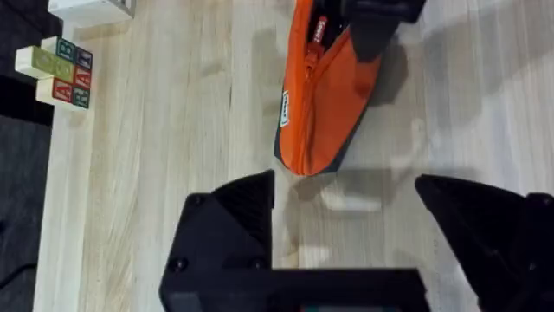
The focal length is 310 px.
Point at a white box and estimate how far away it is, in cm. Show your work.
Position in the image: (87, 13)
Opposite edges: (53, 13), (133, 13)
Apparent span = 133 − 53 = 80 px
Real span ≈ 11.8 cm
Distance from the camera = focal length × real span / apparent span = 310 × 11.8 / 80 = 45.7 cm
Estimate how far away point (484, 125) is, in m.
0.31
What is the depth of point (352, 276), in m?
0.10
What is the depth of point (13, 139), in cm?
184.2
